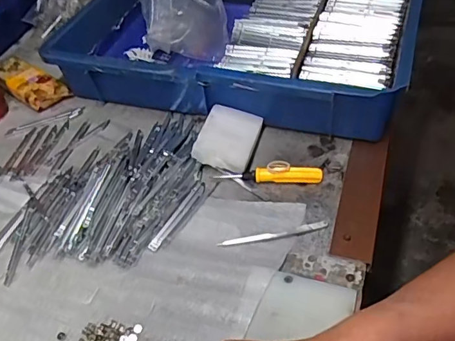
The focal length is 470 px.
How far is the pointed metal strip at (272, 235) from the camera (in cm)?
45.2
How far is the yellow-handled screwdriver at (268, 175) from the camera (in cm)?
50.1
